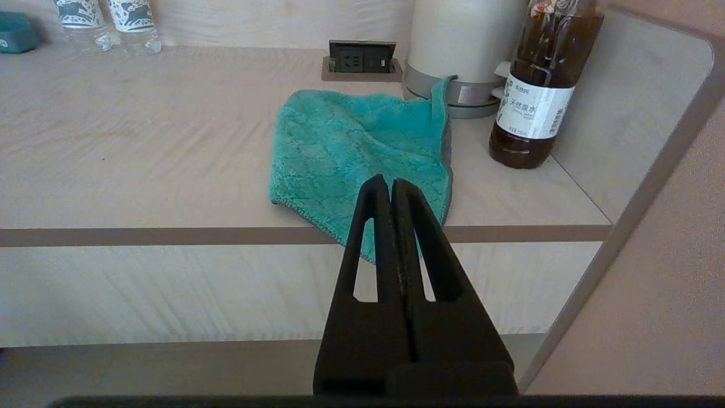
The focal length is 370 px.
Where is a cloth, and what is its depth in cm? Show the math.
Pixel: (351, 137)
Edges: (270, 171), (450, 157)
Span in pixels = √((450 - 270)² + (171 - 157)²) = 181 px
Actual span ≈ 18.9 cm
Depth = focal length × actual span / span in pixels = 370 × 18.9 / 181 = 38.6 cm
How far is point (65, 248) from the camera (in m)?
0.32
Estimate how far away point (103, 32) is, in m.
0.67
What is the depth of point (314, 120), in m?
0.43
